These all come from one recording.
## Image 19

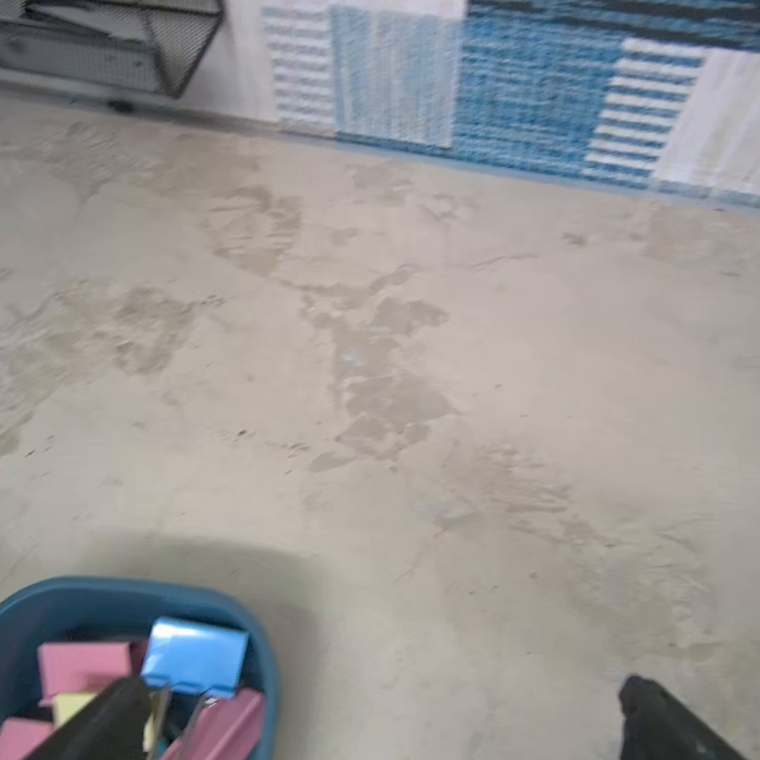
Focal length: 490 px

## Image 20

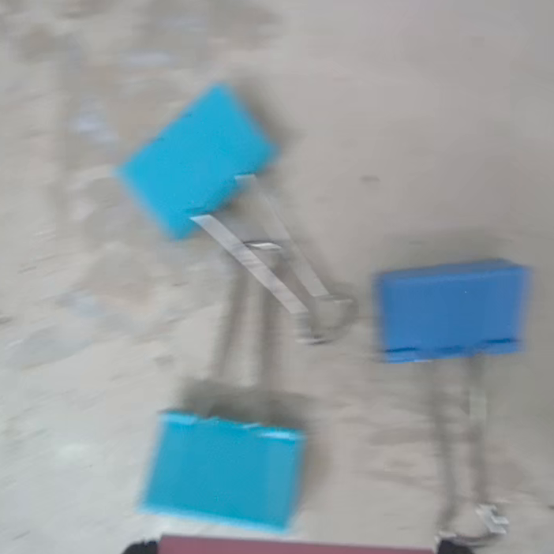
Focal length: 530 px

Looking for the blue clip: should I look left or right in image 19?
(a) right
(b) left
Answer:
b
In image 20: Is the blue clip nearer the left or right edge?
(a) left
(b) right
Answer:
b
